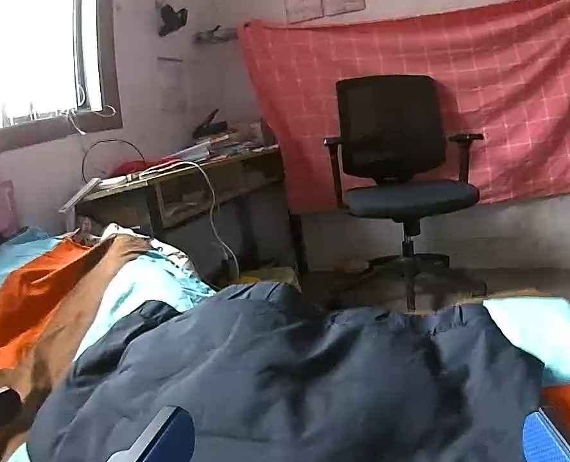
Input: Need the closer of the spot at pixel x=189, y=431 and the spot at pixel x=440, y=147 to the camera.
Output: the spot at pixel x=189, y=431
Input: Give me the depth of the cluttered bench at x=185, y=185.
Output: 1.21 m
Input: For this image, determine the depth of the spot at pixel x=210, y=461.
Output: 0.24 m
Input: Estimate the distance between the camera and the black office chair at x=397, y=159.
Output: 1.64 m
Input: Taking depth into account, what's the distance between the cluttered bench at x=185, y=185 and the black office chair at x=397, y=159?
Output: 0.90 m
Input: Need depth of the spot at pixel x=554, y=293 from the camera.
Output: 1.40 m
Input: what is distance of the red checked cloth at x=493, y=88 to the camera
Output: 1.54 m
Input: Report the depth value at the spot at pixel x=352, y=262.
Output: 2.03 m
